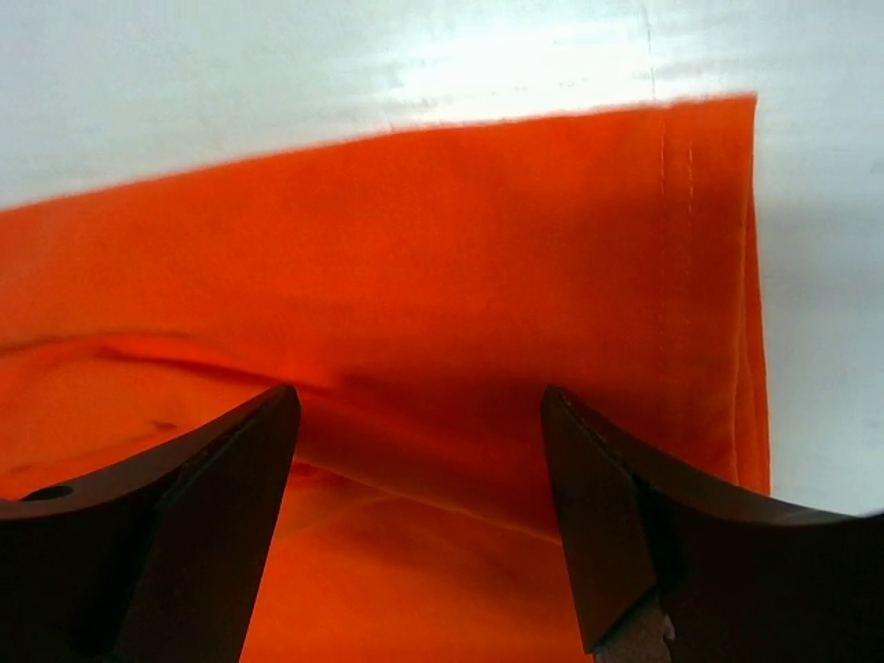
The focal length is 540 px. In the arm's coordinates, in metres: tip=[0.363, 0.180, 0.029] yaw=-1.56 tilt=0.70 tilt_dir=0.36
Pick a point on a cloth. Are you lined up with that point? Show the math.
Cloth: pixel (419, 276)
Where the gripper would land if it went straight down: (429, 389)
Gap right in the picture ≈ -0.004 m
Gap up in the picture ≈ 0.033 m
Picture right, in the arm's axes = (cos(yaw), sin(yaw)) = (cos(-1.56), sin(-1.56)) = (0.011, -1.000)
Picture up, in the arm's axes = (-sin(yaw), cos(yaw)) = (1.000, 0.011)
Move = gap right × picture right + gap up × picture up = -0.004 × (0.011, -1.000) + 0.033 × (1.000, 0.011) = (0.033, 0.004) m
Goal = tip + move = (0.363, 0.180) + (0.033, 0.004) = (0.396, 0.184) m
Distance to move = √(0.033² + 0.004²) = 0.033 m
Lined up (within 0.02 m)? 0.033 ≥ 0.02, so no
